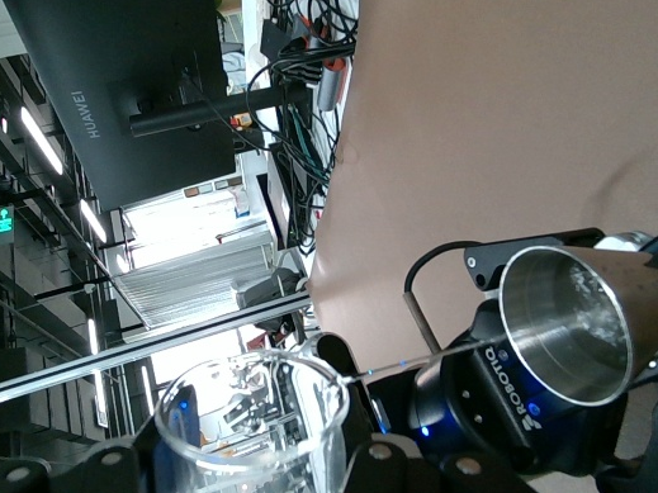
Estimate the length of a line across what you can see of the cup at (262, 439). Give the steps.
Physical size ≈ 4.6 cm
Edges: (165, 441), (343, 439)
Size in the image = √((343 - 165)² + (441 - 439)²) = 178 px
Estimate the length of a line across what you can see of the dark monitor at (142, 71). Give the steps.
Physical size ≈ 30.9 cm
Edges: (45, 88), (221, 58)
Size in the image = √((221 - 45)² + (88 - 58)²) = 179 px
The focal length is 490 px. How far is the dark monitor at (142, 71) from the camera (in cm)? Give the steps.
Depth = focal length × physical size / size in the image = 490 × 30.9 / 179 = 84.6 cm
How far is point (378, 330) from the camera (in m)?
0.851
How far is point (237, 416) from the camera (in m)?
0.151
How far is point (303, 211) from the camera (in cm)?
112.4
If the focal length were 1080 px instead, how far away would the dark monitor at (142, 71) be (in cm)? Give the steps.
Depth = focal length × physical size / size in the image = 1080 × 30.9 / 179 = 186.4 cm
